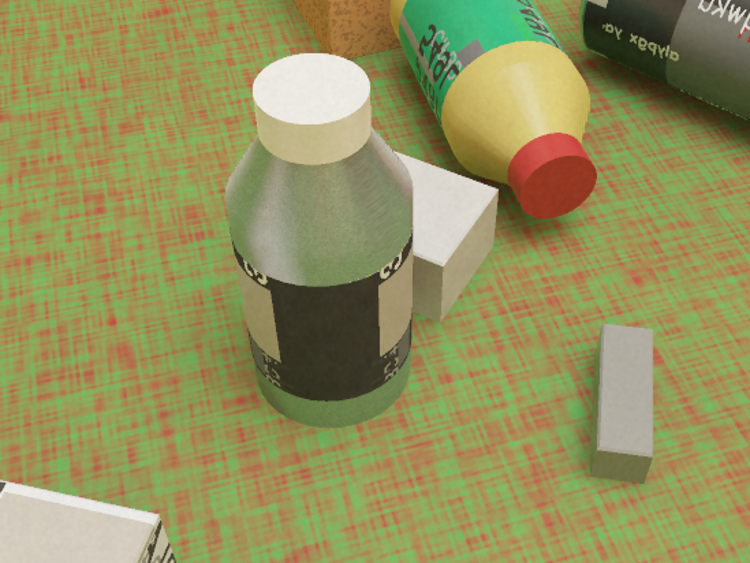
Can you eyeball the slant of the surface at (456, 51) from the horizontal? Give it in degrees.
43

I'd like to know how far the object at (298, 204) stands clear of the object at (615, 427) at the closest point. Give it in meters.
0.062

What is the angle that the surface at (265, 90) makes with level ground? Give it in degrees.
0

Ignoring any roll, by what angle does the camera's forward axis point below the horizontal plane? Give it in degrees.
48

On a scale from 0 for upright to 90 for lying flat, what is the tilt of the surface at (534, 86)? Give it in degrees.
58

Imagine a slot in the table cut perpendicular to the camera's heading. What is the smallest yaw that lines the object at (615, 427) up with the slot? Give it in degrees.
80

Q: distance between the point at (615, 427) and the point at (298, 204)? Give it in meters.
0.121

